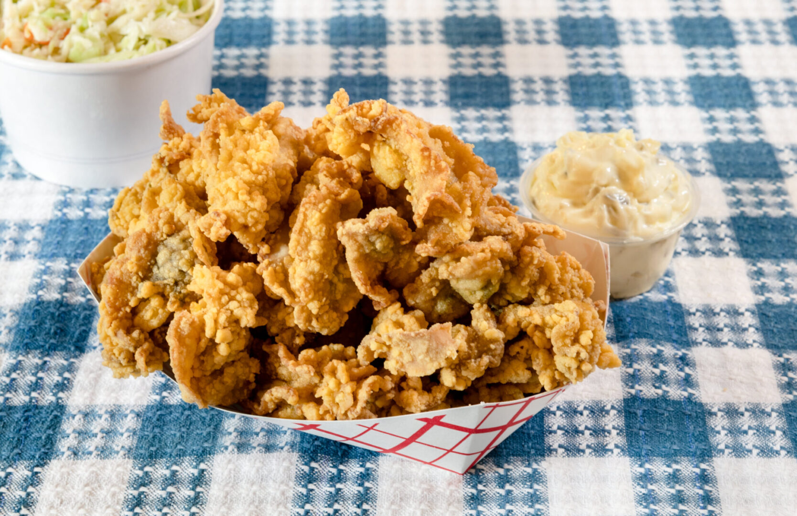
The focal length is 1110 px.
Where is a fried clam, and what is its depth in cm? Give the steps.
Location: (412, 165)
Edge pixels: (331, 101), (479, 216)
Apparent span = √((479 − 331)² + (216 − 101)²) = 187 px
Actual span ≈ 5.3 cm
Depth = focal length × actual span / apparent span = 1110 × 5.3 / 187 = 31.5 cm
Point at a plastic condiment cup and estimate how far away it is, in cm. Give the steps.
Location: (628, 250)
Edge pixels: (521, 198), (671, 259)
Apparent span = √((671 − 521)² + (259 − 198)²) = 162 px
Actual span ≈ 5.9 cm
Depth = focal length × actual span / apparent span = 1110 × 5.9 / 162 = 40.4 cm
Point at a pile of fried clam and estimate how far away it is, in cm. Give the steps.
Location: (336, 270)
Edge pixels: (113, 230), (598, 309)
Apparent span = √((598 − 113)² + (309 − 230)²) = 491 px
Actual span ≈ 14.1 cm
Depth = focal length × actual span / apparent span = 1110 × 14.1 / 491 = 31.9 cm
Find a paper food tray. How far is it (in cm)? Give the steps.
Location: (429, 428)
Edge pixels: (170, 376), (564, 388)
Apparent span = √((564 − 170)² + (388 − 376)²) = 394 px
Actual span ≈ 11.7 cm
Depth = focal length × actual span / apparent span = 1110 × 11.7 / 394 = 33.0 cm
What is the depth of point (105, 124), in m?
0.446
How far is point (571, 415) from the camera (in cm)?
37.4
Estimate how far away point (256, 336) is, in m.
0.335
